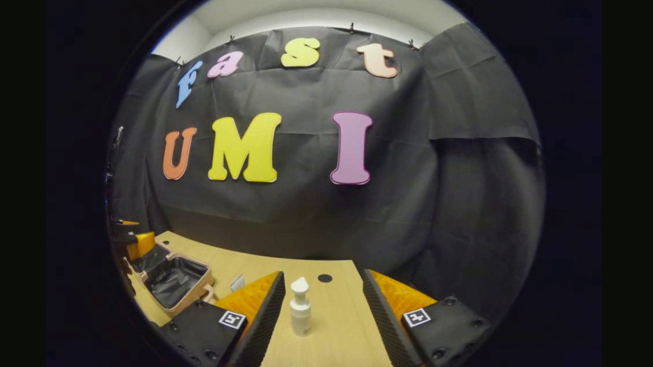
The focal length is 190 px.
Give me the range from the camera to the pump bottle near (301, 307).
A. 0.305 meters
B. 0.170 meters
A
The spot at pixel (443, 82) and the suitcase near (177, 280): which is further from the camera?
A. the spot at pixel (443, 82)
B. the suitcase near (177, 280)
A
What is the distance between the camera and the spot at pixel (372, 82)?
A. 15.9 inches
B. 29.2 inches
B
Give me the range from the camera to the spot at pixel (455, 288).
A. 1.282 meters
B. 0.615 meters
B
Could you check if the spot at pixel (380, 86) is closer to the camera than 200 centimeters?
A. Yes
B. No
A
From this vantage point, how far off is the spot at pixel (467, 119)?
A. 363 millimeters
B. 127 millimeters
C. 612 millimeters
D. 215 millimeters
C
